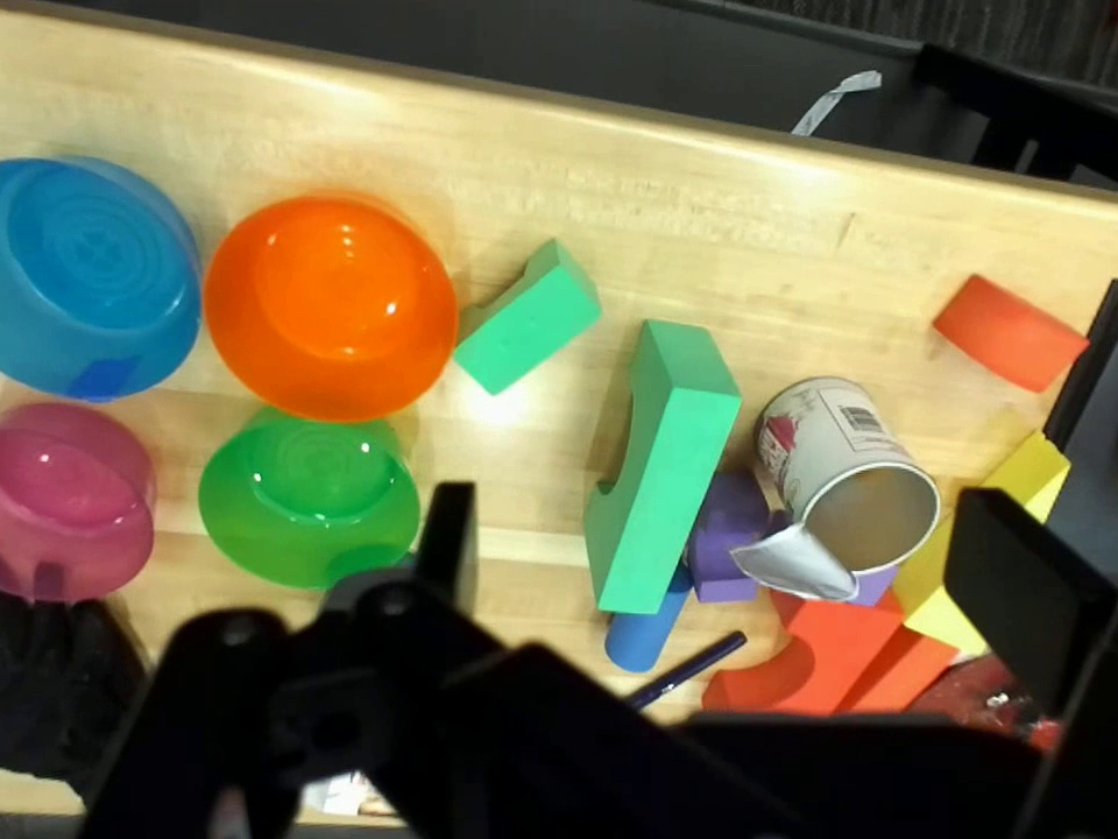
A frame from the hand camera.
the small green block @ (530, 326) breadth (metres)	0.039
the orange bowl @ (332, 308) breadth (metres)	0.117
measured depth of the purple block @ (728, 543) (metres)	0.482
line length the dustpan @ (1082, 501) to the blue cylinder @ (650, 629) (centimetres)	29.3
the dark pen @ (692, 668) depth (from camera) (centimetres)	61.4
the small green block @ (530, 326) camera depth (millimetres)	418
